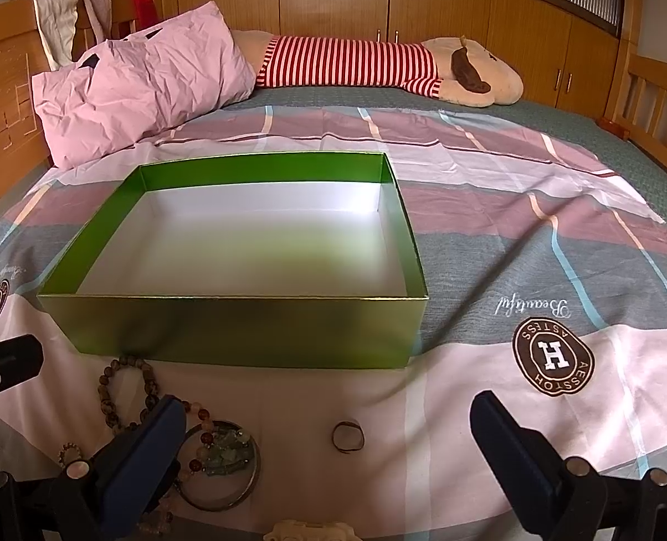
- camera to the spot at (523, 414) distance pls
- About 7.9 in
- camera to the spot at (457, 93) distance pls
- About 32.4 in
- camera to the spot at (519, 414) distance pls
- About 7.9 in
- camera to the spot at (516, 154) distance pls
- About 22.6 in
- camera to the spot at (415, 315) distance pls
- About 7.6 in
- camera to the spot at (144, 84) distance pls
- About 21.9 in
